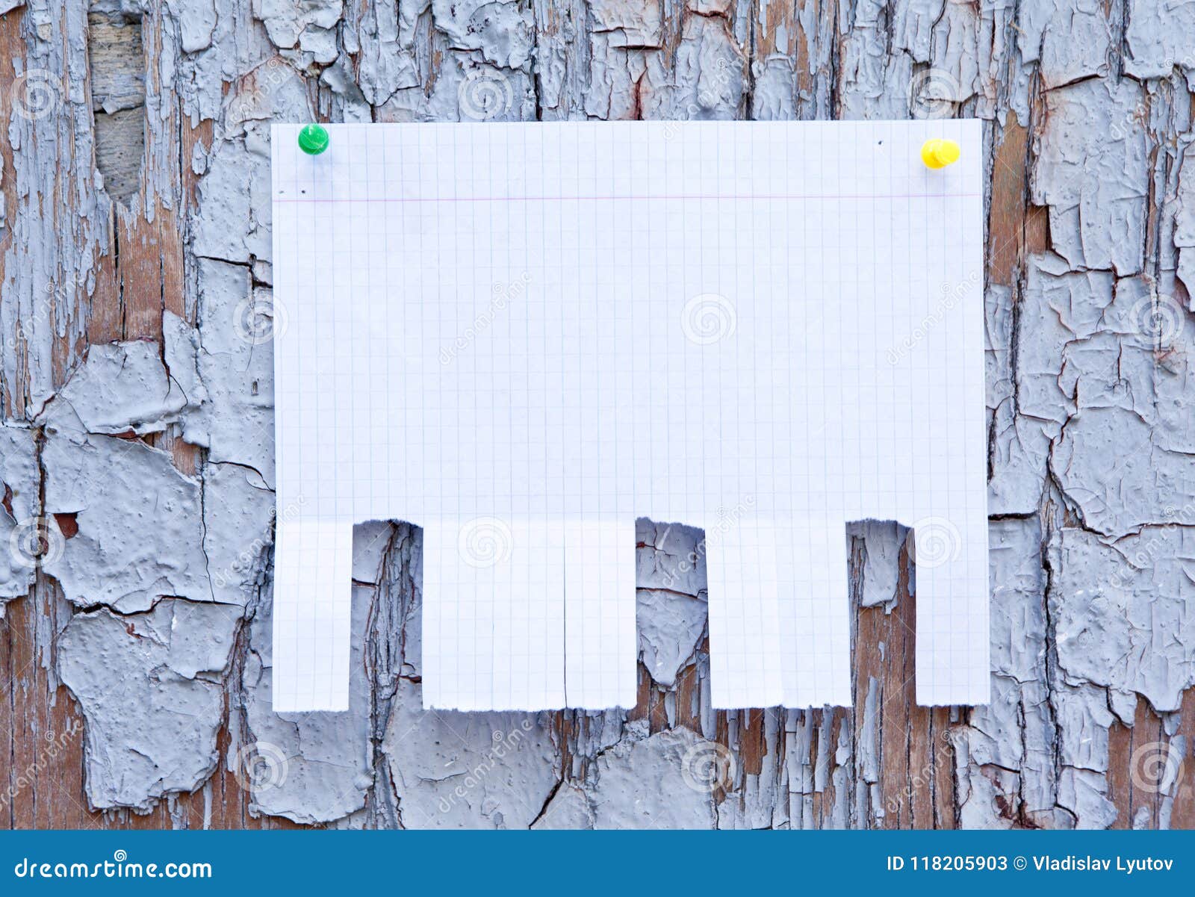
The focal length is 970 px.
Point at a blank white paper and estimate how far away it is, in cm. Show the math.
Pixel: (627, 393)
Edges: (278, 398), (980, 393)
Span in the image = √((980 − 278)² + (398 − 393)²) = 702 px
Physical span ≈ 20.3 cm
Distance from the camera = focal length × physical span / span in the image = 970 × 20.3 / 702 = 28.0 cm
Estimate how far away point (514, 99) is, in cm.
28.2
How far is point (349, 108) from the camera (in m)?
0.282
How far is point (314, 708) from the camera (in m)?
0.278
